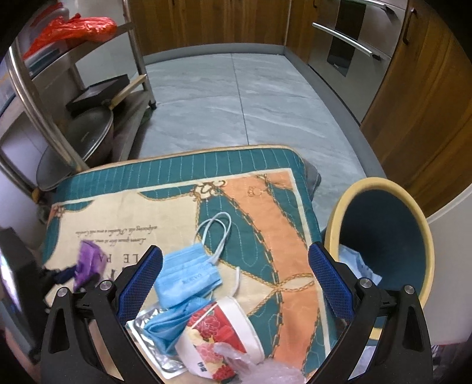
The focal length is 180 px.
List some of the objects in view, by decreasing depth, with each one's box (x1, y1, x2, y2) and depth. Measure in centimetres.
- blue face mask: [154, 212, 231, 308], 18.4 cm
- red floral paper cup: [176, 297, 264, 381], 14.5 cm
- blue face mask: [144, 297, 211, 356], 12.9 cm

